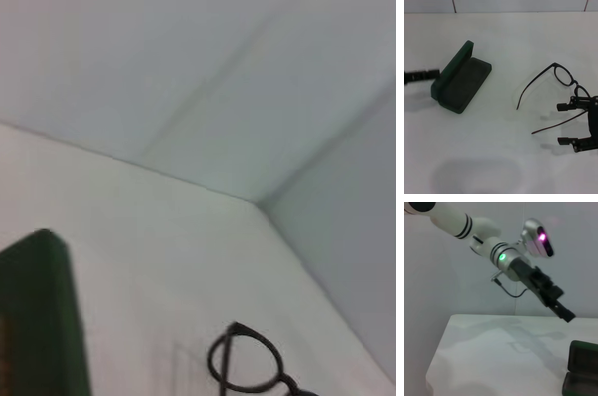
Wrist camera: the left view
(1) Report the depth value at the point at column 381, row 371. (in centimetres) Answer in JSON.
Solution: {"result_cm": 91.0}
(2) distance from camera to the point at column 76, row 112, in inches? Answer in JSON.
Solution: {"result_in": 21.7}
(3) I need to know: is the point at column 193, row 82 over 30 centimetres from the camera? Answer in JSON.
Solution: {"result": true}
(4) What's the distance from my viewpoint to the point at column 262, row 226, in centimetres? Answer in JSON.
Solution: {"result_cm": 94.9}
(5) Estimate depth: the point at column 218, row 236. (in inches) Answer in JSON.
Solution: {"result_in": 29.5}
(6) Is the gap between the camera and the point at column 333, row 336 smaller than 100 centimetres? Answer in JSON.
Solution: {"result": true}
